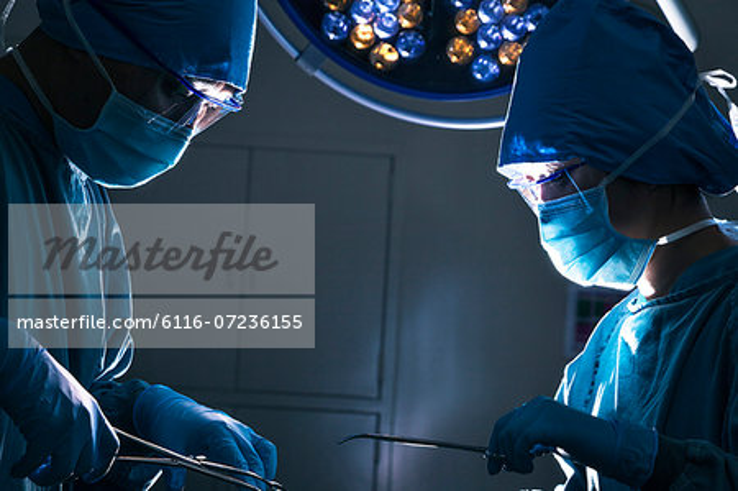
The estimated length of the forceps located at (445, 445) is 19 cm.
